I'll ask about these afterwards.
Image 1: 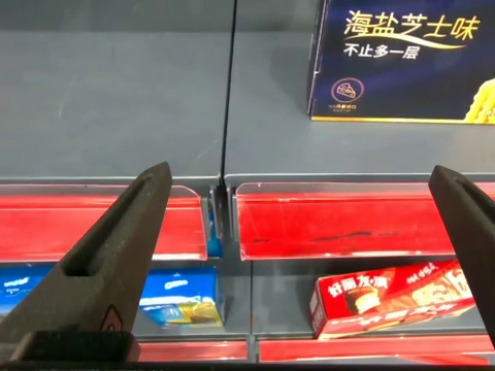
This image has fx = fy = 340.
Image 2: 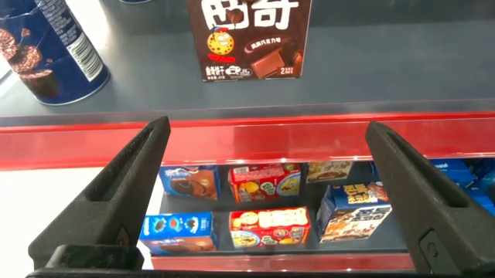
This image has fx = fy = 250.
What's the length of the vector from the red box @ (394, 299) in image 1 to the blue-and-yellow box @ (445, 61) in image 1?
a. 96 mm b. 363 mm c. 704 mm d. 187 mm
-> b
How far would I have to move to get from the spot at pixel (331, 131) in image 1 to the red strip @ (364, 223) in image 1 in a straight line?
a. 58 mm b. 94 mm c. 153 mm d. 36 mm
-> a
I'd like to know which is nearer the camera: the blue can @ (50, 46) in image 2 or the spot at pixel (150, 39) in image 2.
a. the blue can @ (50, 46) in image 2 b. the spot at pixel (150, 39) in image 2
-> a
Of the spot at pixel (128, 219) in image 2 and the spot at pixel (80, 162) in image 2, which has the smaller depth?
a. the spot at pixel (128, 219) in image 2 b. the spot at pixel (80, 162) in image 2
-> a
